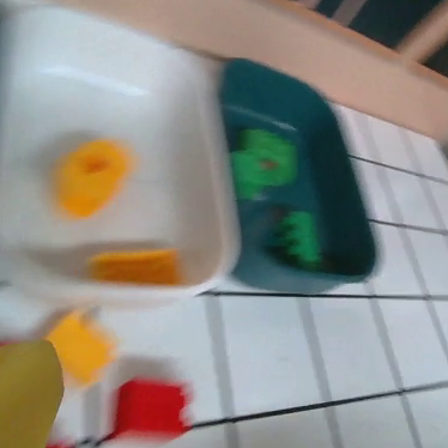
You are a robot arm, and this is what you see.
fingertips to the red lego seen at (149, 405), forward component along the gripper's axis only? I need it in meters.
I'd say 0.134m.

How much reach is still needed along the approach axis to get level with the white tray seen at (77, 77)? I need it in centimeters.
Close to 35.8cm.

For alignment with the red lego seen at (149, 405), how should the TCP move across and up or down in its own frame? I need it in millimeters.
To center the red lego seen at (149, 405) on the tool axis, the gripper moves 88mm left and 176mm down.

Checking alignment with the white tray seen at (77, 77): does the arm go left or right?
Confirmed: left.

